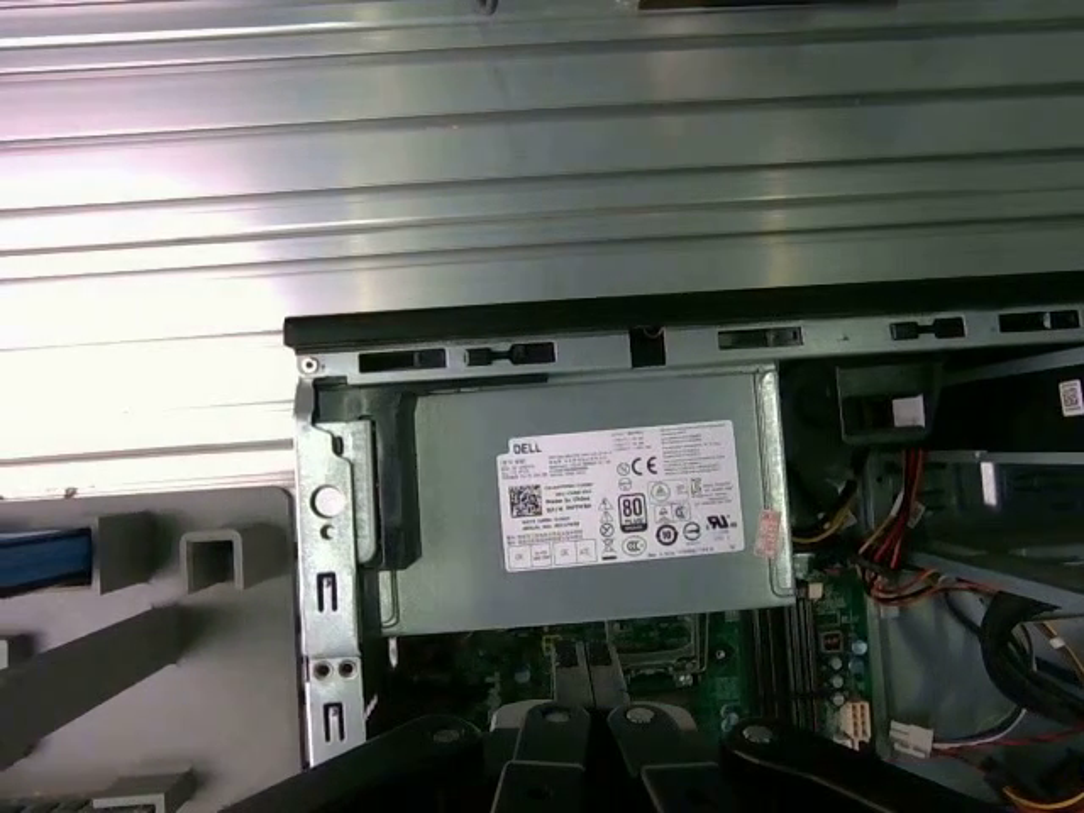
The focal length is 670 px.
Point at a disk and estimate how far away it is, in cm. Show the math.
Pixel: (34, 561)
Opposite edges: (44, 531), (48, 587)
Size in the image = √((48 − 44)² + (587 − 531)²) = 56 px
Physical size ≈ 2.5 cm
Distance = focal length × physical size ÷ size in the image = 670 × 2.5 ÷ 56 = 29.9 cm
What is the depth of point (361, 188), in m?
0.38
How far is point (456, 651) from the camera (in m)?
0.34
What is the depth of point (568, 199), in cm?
38.1
